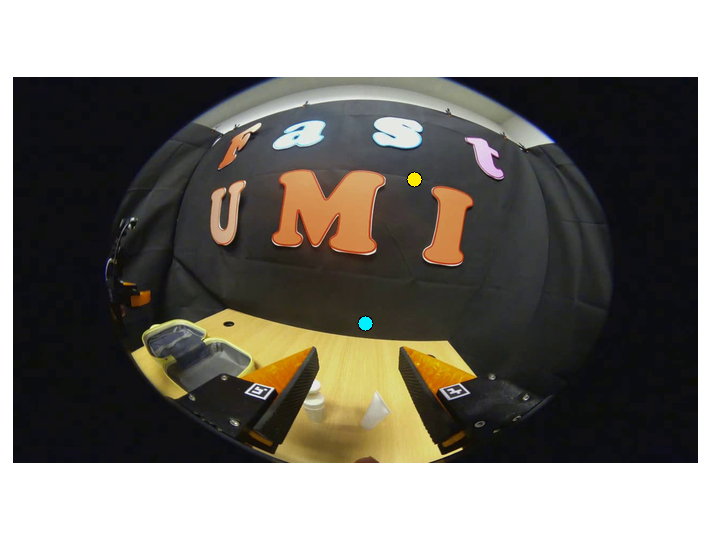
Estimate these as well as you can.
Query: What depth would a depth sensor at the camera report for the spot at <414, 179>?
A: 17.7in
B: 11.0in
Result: A
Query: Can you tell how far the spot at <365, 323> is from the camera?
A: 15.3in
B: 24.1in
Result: B
